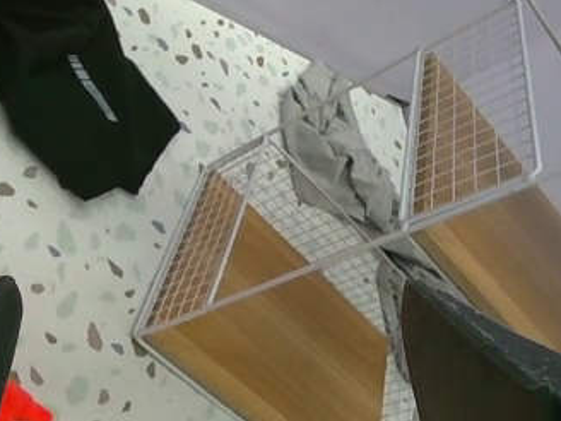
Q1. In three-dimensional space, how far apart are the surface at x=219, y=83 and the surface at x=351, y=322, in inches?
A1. 11.4 inches

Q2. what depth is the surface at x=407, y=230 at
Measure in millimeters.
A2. 366 millimeters

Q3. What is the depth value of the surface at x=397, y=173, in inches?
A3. 37.9 inches

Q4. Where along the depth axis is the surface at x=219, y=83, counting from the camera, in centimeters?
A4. 70.8 centimeters

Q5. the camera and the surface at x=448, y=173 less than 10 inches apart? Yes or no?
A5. no

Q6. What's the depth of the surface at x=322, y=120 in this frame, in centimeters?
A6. 79.9 centimeters

